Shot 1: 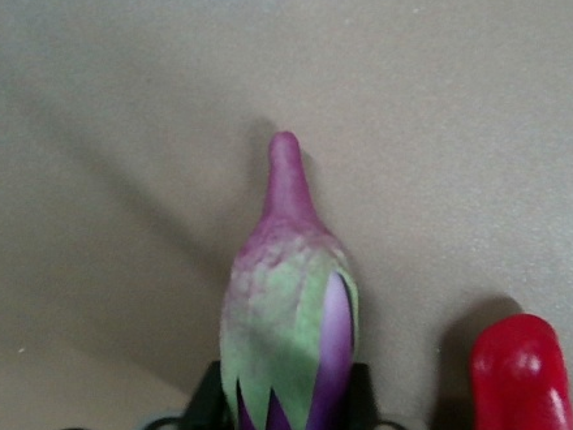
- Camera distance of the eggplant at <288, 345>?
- The camera sees the eggplant at <288, 345> at a depth of 11.9 centimeters.
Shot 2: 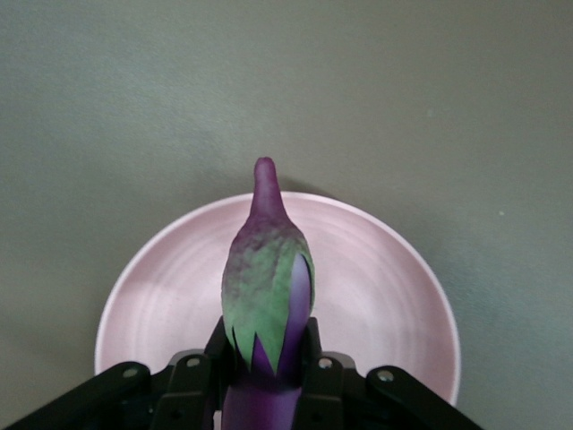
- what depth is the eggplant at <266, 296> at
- Along the camera's viewing axis, the eggplant at <266, 296> is 11.7 centimeters out.
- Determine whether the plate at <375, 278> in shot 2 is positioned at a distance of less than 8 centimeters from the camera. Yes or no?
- No
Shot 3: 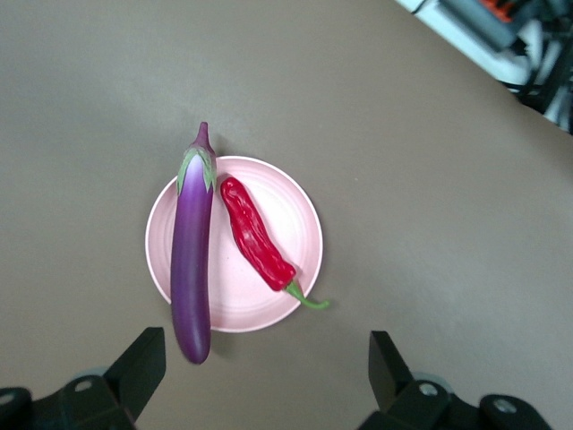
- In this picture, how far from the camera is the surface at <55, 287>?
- The distance between the lens and the surface at <55, 287> is 41.5 centimeters.
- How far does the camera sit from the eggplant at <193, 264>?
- The estimated depth of the eggplant at <193, 264> from the camera is 35.4 centimeters.
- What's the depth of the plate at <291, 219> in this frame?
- In this image, the depth of the plate at <291, 219> is roughly 40.1 centimeters.
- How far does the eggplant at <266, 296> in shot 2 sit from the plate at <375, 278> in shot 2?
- The actual distance between the plate at <375, 278> in shot 2 and the eggplant at <266, 296> in shot 2 is close to 10.3 centimeters.
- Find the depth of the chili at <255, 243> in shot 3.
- Along the camera's viewing axis, the chili at <255, 243> in shot 3 is 37.9 centimeters out.
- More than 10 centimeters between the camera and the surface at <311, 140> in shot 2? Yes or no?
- Yes
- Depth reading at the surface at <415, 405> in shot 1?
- The distance between the camera and the surface at <415, 405> in shot 1 comes out to 15.7 centimeters.
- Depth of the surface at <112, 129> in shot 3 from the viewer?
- From where the picture was taken, the surface at <112, 129> in shot 3 is about 40.1 centimeters away.
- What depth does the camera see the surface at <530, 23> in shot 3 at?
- The distance from the camera to the surface at <530, 23> in shot 3 is 38.2 centimeters.
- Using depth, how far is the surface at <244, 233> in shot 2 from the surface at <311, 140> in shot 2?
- Measured point to point, the surface at <244, 233> in shot 2 and the surface at <311, 140> in shot 2 are 9.3 centimeters apart.
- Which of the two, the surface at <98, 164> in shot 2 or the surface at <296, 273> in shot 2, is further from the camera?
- Of the surface at <98, 164> in shot 2 and the surface at <296, 273> in shot 2, the one farther from the camera is the surface at <98, 164> in shot 2.
